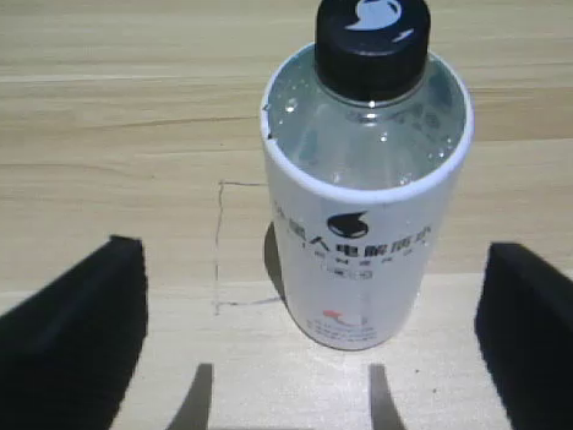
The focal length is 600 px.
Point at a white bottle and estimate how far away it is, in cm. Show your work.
Position in the image: (365, 186)
Opposite edges: (261, 127), (448, 195)
Apparent span = √((448 - 261)² + (195 - 127)²) = 199 px
Actual span ≈ 5.9 cm
Distance = focal length · actual span / apparent span = 600 · 5.9 / 199 = 17.8 cm
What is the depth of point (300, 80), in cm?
17.8
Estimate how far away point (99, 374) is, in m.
0.099
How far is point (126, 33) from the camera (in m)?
0.411
